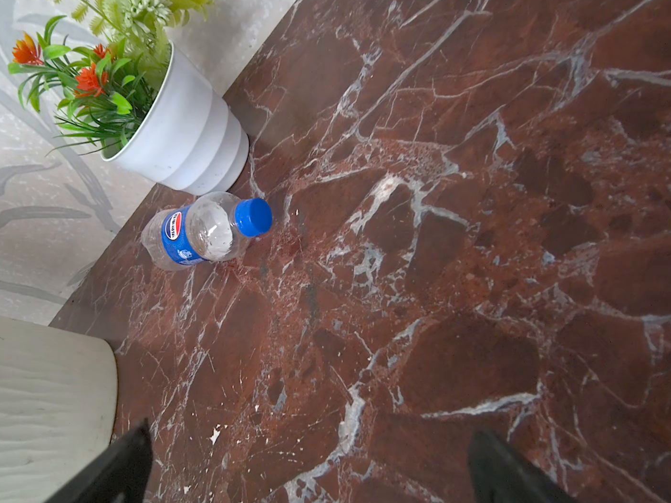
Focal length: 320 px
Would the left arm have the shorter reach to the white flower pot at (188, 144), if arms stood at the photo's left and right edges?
yes
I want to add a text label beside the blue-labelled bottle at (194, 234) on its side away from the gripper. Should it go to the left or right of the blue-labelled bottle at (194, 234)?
left
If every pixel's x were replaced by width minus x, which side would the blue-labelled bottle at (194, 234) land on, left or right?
right
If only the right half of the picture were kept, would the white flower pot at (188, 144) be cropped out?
yes
